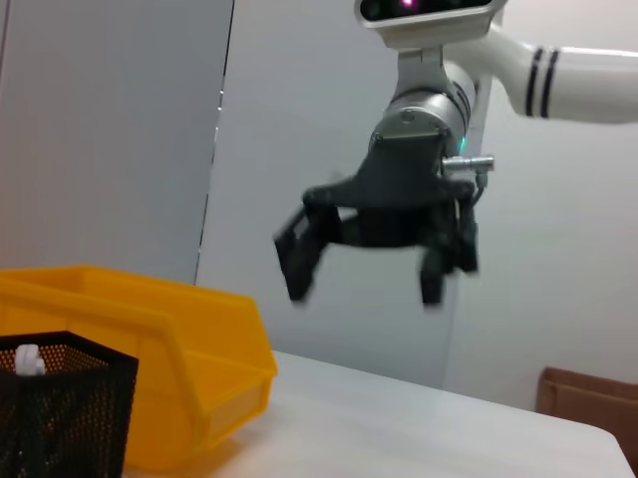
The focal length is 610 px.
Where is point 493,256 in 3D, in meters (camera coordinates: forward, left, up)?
(2.682, -0.799, -0.064)

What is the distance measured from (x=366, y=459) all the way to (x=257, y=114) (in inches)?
22.24

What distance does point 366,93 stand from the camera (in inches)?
35.94

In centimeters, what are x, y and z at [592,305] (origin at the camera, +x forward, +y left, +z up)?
(265.2, -121.3, -27.4)

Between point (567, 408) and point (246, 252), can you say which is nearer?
point (246, 252)

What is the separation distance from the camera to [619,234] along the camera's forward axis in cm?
261.8

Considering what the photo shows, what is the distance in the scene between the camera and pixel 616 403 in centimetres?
234.2

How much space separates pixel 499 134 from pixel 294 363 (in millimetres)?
2105

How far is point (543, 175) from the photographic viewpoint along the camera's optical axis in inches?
103.50

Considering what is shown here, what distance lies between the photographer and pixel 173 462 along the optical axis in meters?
0.432

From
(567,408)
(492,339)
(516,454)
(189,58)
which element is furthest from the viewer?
(492,339)

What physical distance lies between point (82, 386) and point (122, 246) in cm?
45.9

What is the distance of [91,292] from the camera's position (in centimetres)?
59.5

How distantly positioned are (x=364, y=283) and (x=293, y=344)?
0.144m

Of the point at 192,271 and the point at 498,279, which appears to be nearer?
the point at 192,271

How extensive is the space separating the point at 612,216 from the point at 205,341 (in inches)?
97.68

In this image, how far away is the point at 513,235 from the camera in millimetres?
2665

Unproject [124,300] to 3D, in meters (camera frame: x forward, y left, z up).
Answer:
(0.585, 0.180, -0.056)

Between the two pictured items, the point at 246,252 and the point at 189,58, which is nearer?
the point at 189,58

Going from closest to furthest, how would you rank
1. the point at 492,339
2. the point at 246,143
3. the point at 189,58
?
the point at 189,58, the point at 246,143, the point at 492,339

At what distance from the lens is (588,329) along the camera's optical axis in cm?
265.8

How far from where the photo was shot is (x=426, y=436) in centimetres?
61.7

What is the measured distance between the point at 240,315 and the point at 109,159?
0.282m
